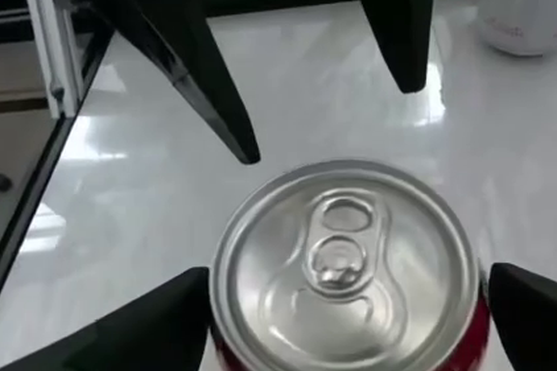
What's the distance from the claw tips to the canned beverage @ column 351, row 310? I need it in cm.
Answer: 1.8 cm
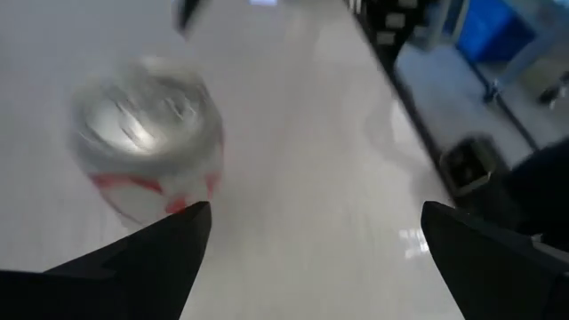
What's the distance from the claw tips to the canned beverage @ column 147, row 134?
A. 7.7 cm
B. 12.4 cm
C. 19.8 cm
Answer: A.
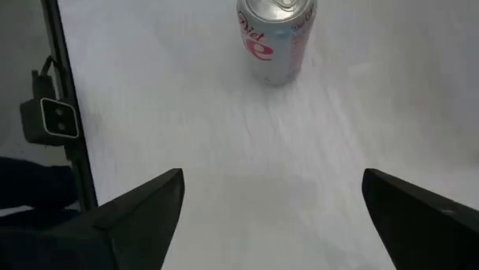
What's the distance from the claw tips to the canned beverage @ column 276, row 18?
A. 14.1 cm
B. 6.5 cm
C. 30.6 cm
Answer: A.
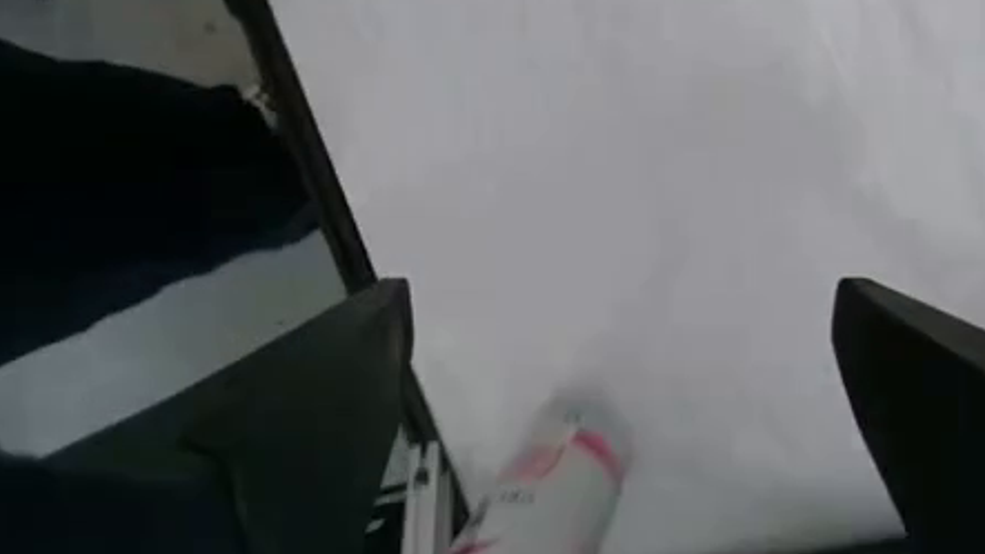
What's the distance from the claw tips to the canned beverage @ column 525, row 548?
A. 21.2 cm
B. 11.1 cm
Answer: A.
